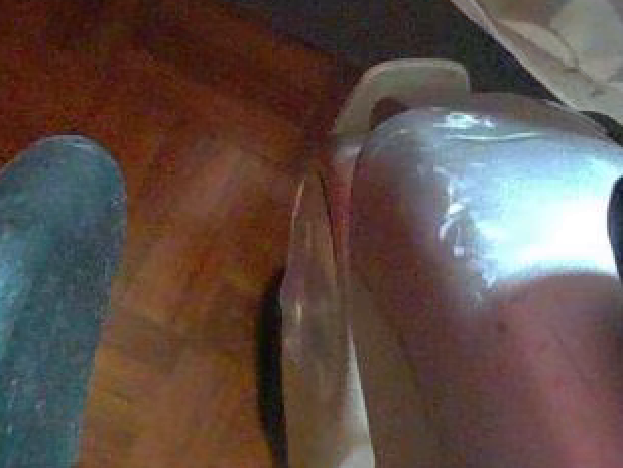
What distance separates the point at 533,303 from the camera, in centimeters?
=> Roughly 10.2 cm
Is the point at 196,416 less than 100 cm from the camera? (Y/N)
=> Y
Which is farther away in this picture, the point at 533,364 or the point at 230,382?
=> The point at 230,382
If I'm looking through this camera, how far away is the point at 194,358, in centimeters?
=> Roughly 56.6 cm
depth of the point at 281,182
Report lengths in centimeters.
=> Roughly 57.6 cm
